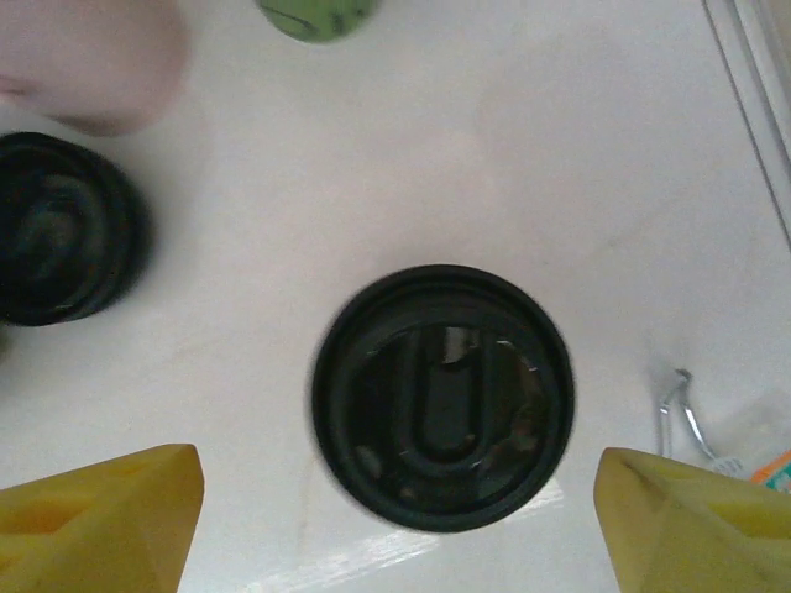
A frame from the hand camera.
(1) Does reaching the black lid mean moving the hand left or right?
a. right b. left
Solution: a. right
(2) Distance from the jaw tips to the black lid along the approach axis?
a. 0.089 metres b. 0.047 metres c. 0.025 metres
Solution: b. 0.047 metres
